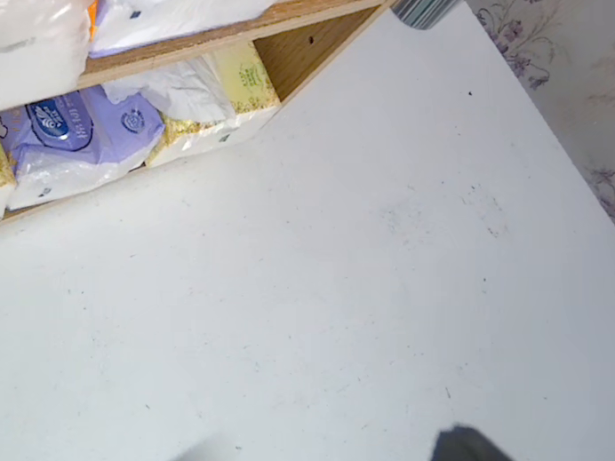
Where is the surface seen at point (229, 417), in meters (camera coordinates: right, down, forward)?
(-0.053, 0.108, 0.397)

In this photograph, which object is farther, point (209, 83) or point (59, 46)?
point (209, 83)

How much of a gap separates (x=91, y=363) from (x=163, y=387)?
1.85 inches

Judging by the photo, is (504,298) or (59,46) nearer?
(59,46)

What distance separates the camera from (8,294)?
0.334 meters

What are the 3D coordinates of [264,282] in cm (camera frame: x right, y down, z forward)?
(-3.4, 3.3, 44.2)

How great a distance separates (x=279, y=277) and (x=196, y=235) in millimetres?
68

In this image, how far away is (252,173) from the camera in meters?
0.468

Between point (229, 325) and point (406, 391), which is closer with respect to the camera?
point (229, 325)

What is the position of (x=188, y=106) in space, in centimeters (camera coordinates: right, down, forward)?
(-7.0, -6.8, 34.0)

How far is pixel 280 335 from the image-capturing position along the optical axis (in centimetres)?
43.8

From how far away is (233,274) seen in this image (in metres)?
0.429

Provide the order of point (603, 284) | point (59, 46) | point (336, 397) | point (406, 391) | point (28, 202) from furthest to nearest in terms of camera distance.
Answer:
point (603, 284)
point (406, 391)
point (336, 397)
point (28, 202)
point (59, 46)

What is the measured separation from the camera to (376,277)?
1.661 feet

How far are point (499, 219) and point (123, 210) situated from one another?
0.365m

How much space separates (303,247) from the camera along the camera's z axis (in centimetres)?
47.4

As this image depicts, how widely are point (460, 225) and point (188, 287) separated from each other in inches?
10.86

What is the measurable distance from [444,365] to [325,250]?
0.119m

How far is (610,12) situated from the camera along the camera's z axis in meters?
0.725

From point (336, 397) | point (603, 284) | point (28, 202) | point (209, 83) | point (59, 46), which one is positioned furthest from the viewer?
point (603, 284)

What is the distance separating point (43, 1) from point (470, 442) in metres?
0.132

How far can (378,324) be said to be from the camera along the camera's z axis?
49.0 centimetres

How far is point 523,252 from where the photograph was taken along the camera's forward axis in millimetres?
618
